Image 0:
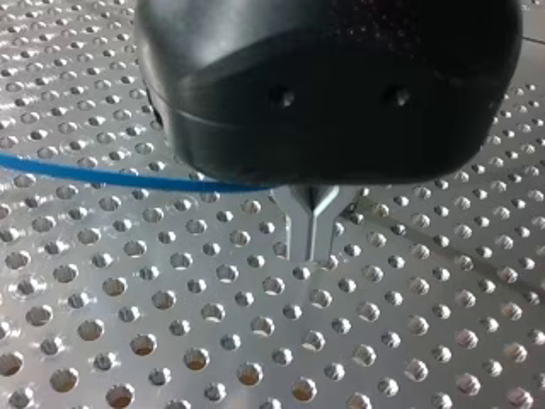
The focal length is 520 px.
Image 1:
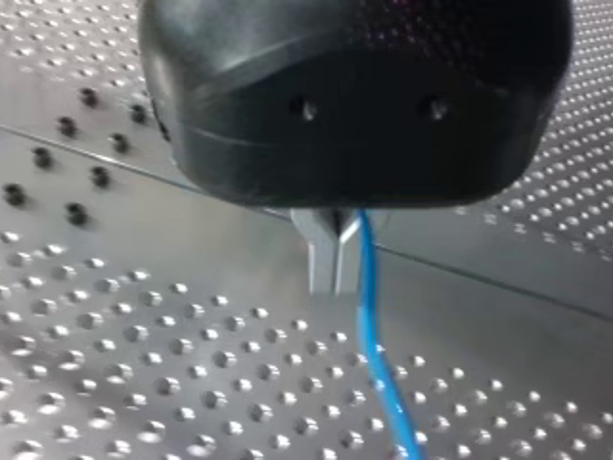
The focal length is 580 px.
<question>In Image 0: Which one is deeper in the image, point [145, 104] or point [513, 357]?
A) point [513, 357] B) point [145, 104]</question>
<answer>B</answer>
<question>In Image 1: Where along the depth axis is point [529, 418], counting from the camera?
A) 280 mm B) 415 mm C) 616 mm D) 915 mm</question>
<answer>A</answer>
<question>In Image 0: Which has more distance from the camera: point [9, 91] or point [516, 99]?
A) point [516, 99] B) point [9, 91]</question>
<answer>A</answer>
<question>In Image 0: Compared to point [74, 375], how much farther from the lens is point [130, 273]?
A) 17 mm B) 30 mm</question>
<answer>B</answer>
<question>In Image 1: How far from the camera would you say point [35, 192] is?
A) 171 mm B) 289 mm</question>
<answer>B</answer>
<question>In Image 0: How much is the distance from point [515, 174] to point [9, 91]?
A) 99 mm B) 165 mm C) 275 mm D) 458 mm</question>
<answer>C</answer>
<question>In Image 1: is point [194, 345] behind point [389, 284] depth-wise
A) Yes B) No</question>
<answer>B</answer>
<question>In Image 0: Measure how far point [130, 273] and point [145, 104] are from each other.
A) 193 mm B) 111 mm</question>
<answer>B</answer>
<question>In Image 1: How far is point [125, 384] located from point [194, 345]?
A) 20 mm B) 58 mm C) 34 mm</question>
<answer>C</answer>
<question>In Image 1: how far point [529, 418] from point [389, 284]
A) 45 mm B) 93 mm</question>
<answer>B</answer>
